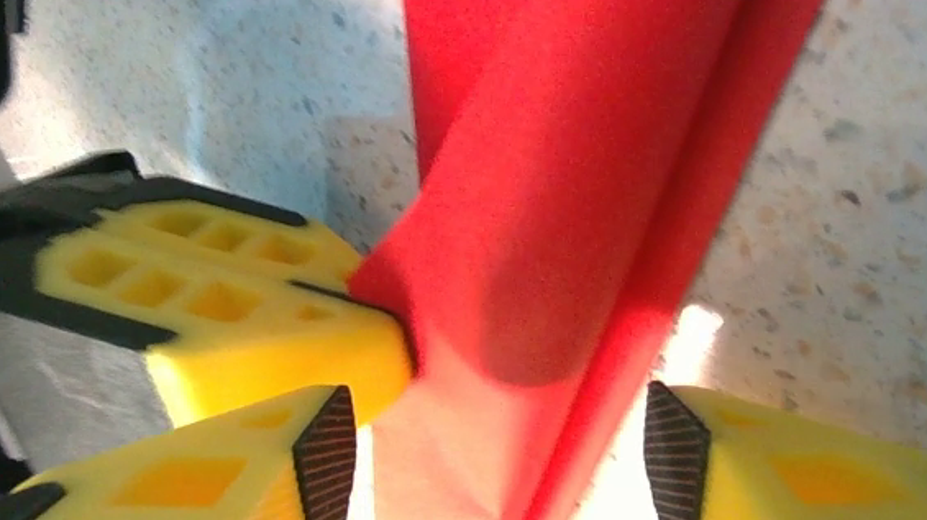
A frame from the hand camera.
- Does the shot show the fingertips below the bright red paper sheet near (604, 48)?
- Yes.
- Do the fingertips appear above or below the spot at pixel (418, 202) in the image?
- Below.
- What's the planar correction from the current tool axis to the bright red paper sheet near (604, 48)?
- Right by 13 millimeters and up by 51 millimeters.
